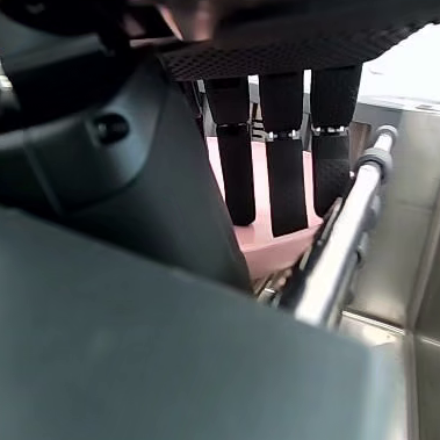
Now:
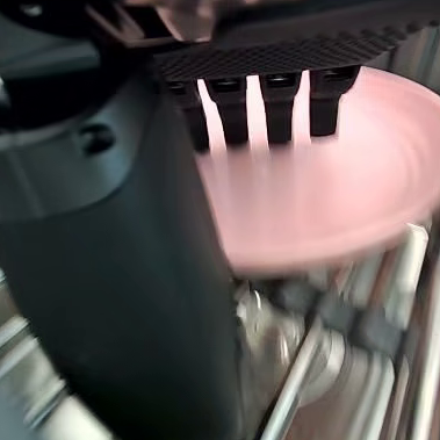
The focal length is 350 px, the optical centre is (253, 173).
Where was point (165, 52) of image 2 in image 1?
on the gripper
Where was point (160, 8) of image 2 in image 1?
on the gripper
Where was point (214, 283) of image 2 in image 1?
on the gripper
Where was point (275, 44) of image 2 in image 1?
on the gripper
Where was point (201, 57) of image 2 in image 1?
on the gripper
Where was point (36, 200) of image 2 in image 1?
on the gripper
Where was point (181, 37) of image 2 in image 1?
on the gripper
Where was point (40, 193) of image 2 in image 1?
on the gripper
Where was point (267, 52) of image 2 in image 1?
on the gripper
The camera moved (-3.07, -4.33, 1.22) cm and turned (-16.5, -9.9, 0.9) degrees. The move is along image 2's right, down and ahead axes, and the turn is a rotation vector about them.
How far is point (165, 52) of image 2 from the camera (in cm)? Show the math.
Same point in image 1: it moves with the camera, so can't triangulate
Estimated depth: about 6.2 cm
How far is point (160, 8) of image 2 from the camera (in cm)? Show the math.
Same point in image 1: it moves with the camera, so can't triangulate
Estimated depth: about 5.0 cm
